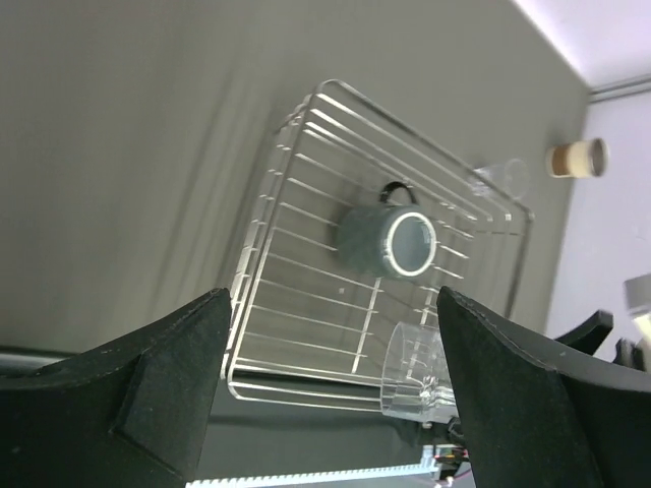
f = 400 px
Of the dark grey cup @ (393,239) and the point at (116,373), which sits deeper in the scene? Reply in plain English.

That would be the dark grey cup @ (393,239).

how much behind the point at (135,249) is the point at (428,431)
Reply in plain English.

About 25.5 cm further away.

Say how far the point at (135,249) is from the dark grey cup @ (393,239). Reply in plain English.

approx 26.1 cm

